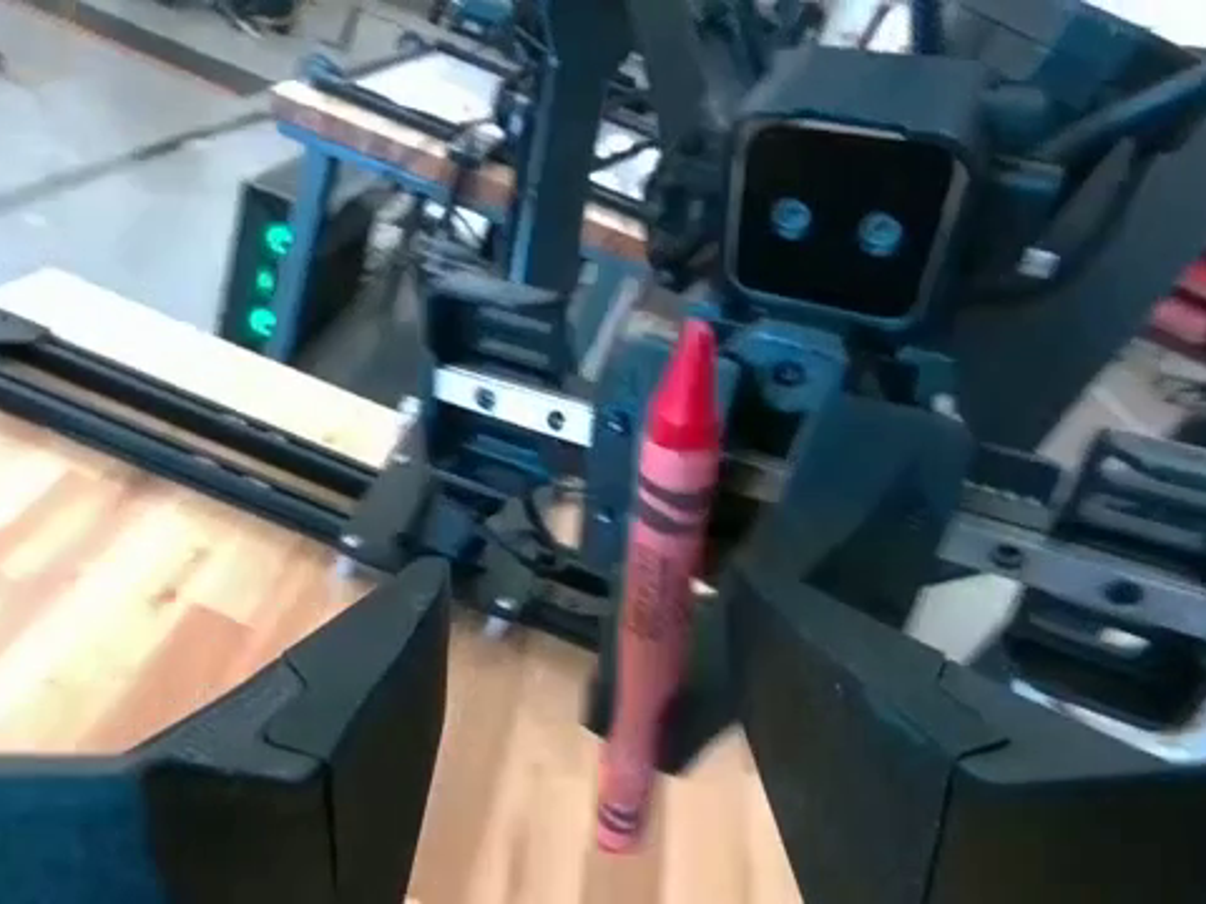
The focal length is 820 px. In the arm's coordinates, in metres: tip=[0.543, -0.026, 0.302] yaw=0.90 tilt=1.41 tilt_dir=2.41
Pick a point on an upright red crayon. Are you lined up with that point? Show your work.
Upright red crayon: pixel (649, 591)
Going straight down, the gripper lands at: (598, 600)
Offset right in the picture ~ 0.005 m
Offset up in the picture ~ -0.003 m
Picture right, in the arm's axes = (cos(yaw), sin(yaw)) = (cos(0.90), sin(0.90)) = (0.622, 0.783)
Picture up, in the arm's axes = (-sin(yaw), cos(yaw)) = (-0.783, 0.622)
Move = offset right * picture right + offset up * picture up = 0.005 * (0.622, 0.783) + (-0.003) * (-0.783, 0.622) = (0.005, 0.002) m
Goal = tip + move = (0.543, -0.026) + (0.005, 0.002) = (0.548, -0.024) m
Length of the move = sqrt(0.005**2 + 0.002**2) = 0.005 m
Lined up (within 0.02 m)? 0.005 < 0.02, so yes
